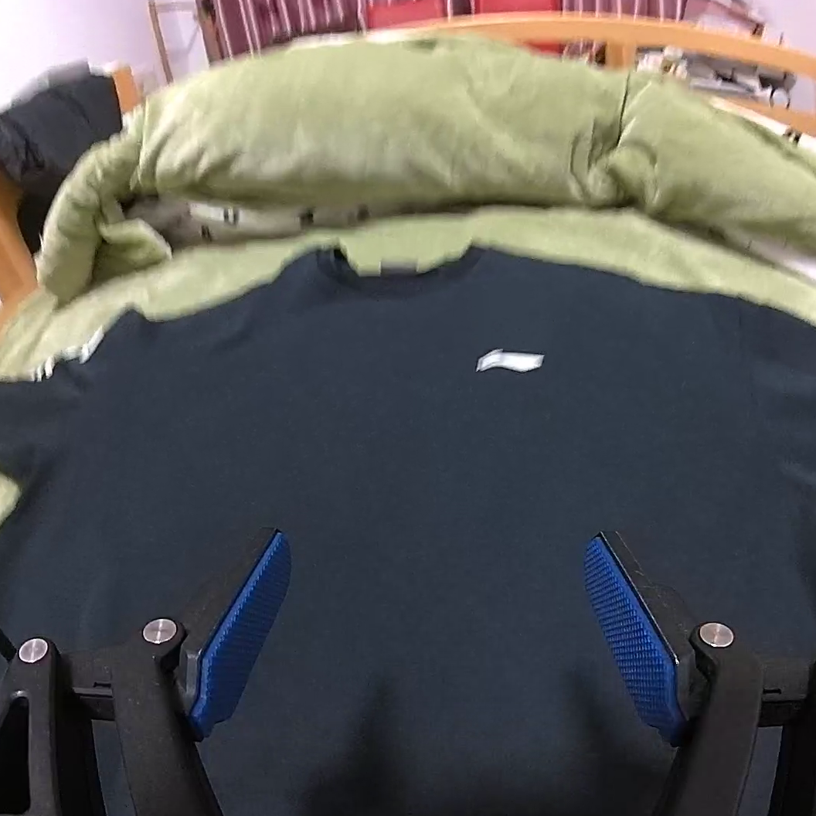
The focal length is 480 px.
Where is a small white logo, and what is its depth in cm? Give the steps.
Position in the image: (508, 362)
Opposite edges: (477, 360), (543, 362)
Apparent span = √((543 − 477)² + (362 − 360)²) = 66 px
Actual span ≈ 4.8 cm
Depth = focal length × actual span ÷ apparent span = 480 × 4.8 ÷ 66 = 34.9 cm
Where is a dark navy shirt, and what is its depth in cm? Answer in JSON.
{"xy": [429, 443], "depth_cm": 29.3}
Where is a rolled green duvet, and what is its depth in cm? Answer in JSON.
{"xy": [391, 134], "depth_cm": 47.8}
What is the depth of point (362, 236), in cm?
54.1
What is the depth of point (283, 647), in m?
0.212
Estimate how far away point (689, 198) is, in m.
0.438
